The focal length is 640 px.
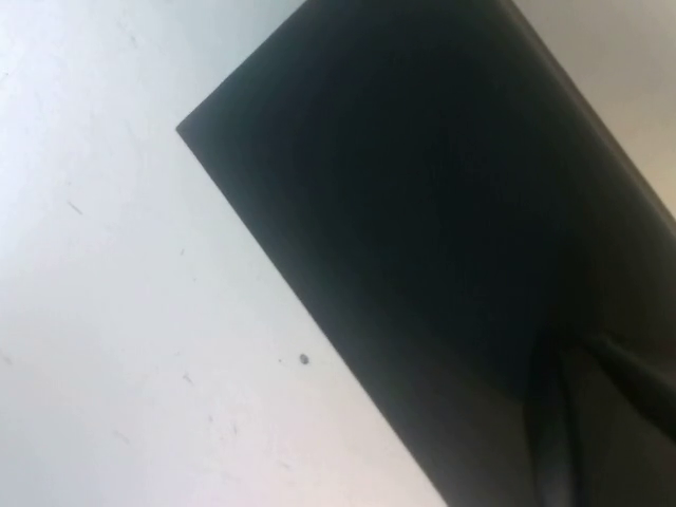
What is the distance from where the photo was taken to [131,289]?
0.753 ft

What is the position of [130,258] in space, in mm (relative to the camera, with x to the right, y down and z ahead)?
(-73, -3, 227)

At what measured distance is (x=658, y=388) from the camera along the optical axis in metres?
0.097

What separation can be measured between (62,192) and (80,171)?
12mm

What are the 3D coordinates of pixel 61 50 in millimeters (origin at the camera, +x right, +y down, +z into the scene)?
(-94, -75, 222)

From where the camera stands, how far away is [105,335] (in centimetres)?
23.8

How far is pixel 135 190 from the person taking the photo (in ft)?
0.724

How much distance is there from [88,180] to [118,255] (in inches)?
1.11

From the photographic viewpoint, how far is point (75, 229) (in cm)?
23.4

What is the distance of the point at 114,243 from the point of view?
229 millimetres

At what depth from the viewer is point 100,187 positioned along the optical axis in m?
0.226

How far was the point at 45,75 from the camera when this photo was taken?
22.6 cm

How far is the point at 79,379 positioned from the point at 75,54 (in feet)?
0.391

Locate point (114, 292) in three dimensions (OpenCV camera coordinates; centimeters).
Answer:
(-8.0, 0.9, 23.2)

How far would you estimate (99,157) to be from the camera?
0.224 meters
